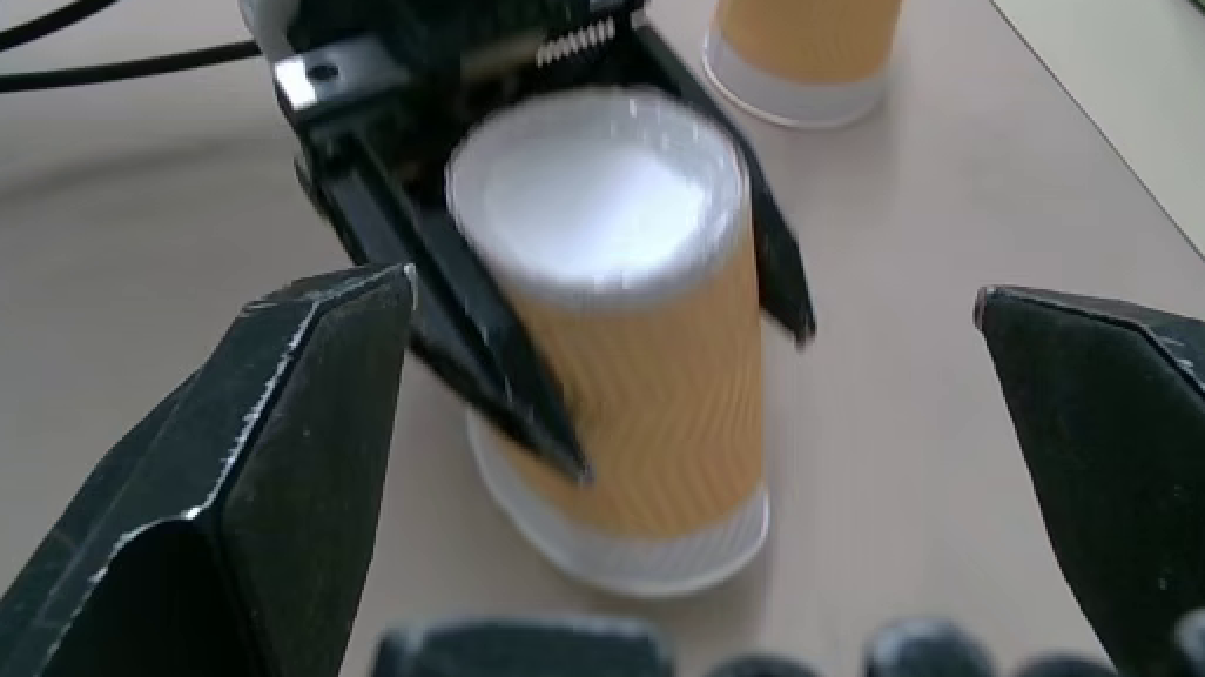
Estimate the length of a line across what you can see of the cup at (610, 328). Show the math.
Actual span ≈ 11.2 cm
Endpoints: (589, 89), (634, 595)
Span in the image = √((634 - 589)² + (595 - 89)²) = 508 px
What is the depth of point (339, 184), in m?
0.182
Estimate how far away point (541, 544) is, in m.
0.212
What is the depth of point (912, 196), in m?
0.319
